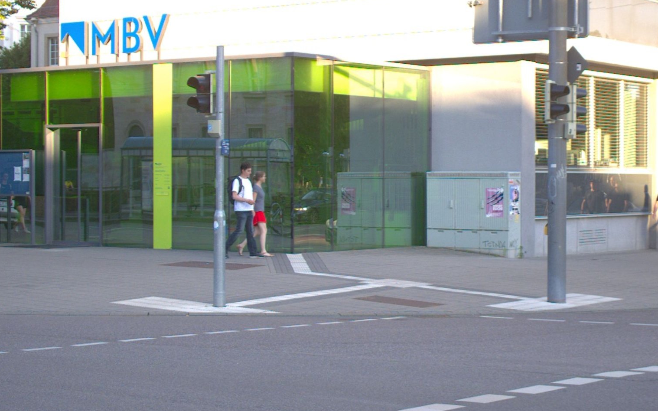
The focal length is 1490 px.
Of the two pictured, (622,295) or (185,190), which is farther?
(185,190)

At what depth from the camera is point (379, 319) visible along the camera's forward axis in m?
19.1

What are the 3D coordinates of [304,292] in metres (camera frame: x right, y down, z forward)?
(-0.36, 1.26, 21.63)

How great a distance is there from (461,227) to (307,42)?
5933 millimetres

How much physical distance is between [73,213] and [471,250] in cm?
879

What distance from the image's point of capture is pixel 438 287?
899 inches

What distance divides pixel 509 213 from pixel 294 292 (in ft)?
32.4

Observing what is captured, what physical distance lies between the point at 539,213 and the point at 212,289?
35.7 ft

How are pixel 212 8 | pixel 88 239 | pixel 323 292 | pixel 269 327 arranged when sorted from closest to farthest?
pixel 269 327, pixel 323 292, pixel 88 239, pixel 212 8

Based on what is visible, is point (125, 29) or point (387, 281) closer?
point (387, 281)

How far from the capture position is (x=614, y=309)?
21.3 m

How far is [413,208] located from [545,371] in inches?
763

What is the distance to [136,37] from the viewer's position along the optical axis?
37.1m

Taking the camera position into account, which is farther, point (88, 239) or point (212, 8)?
point (212, 8)

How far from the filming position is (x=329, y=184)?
1138 inches

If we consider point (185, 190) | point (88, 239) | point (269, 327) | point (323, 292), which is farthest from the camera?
point (88, 239)

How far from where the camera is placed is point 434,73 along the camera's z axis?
32.1m

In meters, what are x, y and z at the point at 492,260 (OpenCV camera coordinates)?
(3.07, 1.03, 27.93)

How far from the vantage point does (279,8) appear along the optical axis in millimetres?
34344

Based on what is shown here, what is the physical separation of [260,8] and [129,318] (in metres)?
17.3

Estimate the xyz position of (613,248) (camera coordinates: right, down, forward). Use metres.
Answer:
(6.52, 0.97, 33.96)

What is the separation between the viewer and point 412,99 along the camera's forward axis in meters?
32.6

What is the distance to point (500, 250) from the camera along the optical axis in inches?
1206
